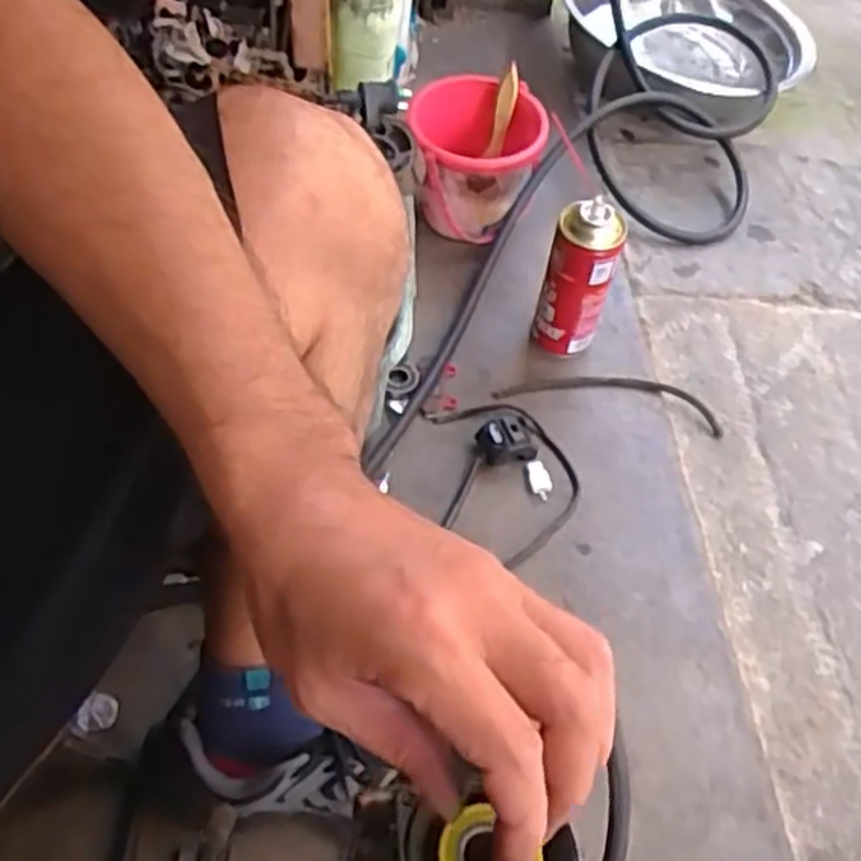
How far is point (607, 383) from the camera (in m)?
0.882
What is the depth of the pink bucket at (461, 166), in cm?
97.8
